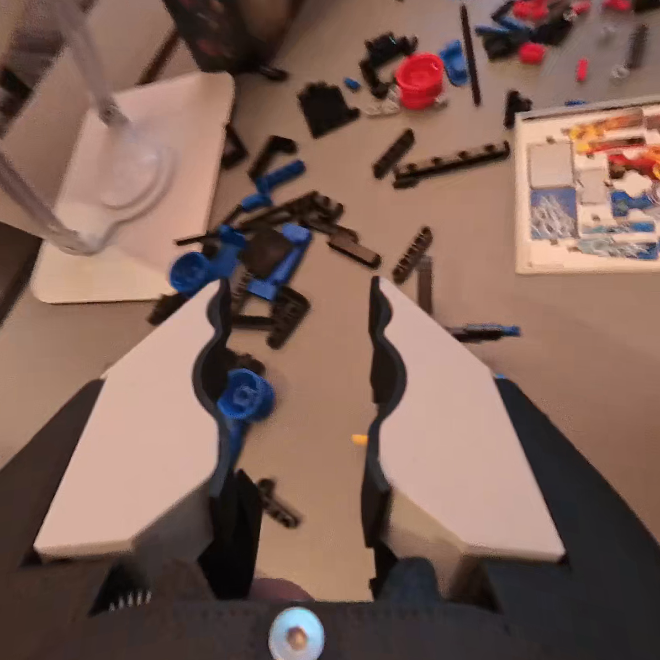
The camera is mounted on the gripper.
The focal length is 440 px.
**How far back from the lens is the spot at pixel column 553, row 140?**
About 283 mm from the camera.

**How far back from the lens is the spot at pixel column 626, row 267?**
About 249 mm from the camera.

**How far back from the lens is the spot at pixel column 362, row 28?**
About 367 mm from the camera.

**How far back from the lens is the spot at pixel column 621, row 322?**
About 239 mm from the camera.

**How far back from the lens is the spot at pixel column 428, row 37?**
About 343 mm from the camera.

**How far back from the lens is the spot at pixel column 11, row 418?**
About 332 mm from the camera.

